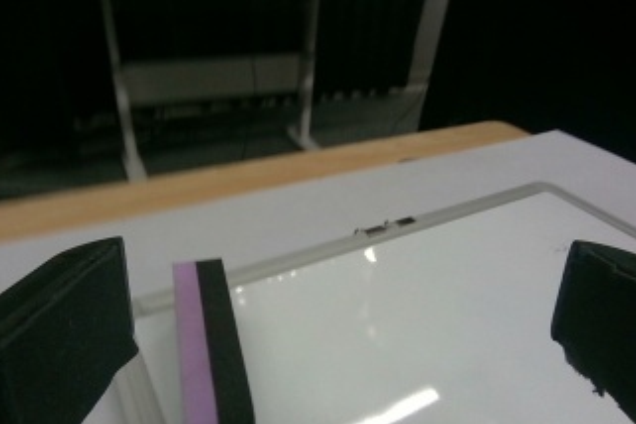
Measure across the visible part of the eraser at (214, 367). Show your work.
Real size ≈ 2.8 cm
Edges: (180, 371), (245, 365)
Size in the image = √((245 − 180)² + (371 − 365)²) = 65 px
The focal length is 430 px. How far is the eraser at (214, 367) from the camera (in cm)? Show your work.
Distance from the camera = focal length × real size / size in the image = 430 × 2.8 / 65 = 18.5 cm
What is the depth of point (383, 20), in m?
2.279
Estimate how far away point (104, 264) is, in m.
0.079
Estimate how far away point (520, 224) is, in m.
0.389
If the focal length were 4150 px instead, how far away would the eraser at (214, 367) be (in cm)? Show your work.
Distance from the camera = focal length × real size / size in the image = 4150 × 2.8 / 65 = 178.8 cm
